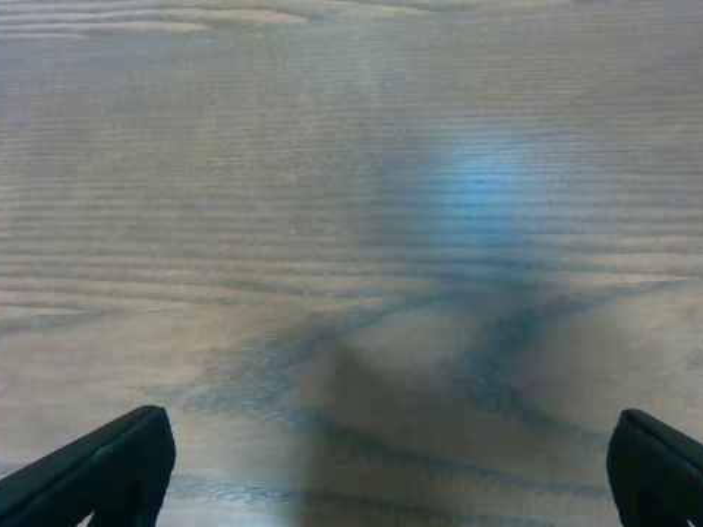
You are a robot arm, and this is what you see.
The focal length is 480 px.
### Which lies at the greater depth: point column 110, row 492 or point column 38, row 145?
point column 38, row 145

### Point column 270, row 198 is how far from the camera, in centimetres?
23.8 cm

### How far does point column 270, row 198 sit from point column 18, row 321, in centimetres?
12.6 cm

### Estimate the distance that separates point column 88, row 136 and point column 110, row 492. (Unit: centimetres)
23.8 cm

